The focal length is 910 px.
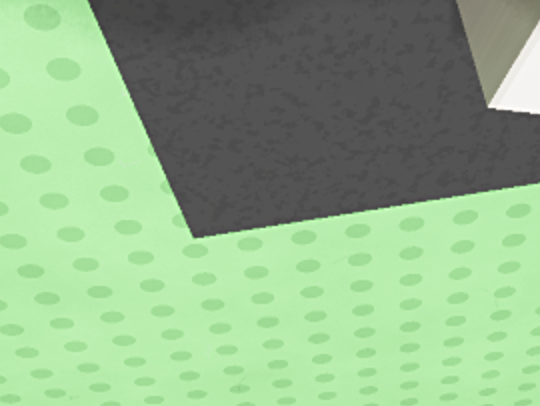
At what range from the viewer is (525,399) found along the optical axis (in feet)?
1.434

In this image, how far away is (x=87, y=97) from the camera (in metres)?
0.248

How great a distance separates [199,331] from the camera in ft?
1.176

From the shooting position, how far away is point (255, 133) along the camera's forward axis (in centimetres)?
26.5

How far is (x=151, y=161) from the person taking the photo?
0.893 feet

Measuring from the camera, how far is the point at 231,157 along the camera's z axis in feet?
0.895

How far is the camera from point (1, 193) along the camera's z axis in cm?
28.0

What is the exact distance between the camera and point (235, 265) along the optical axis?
0.322 metres
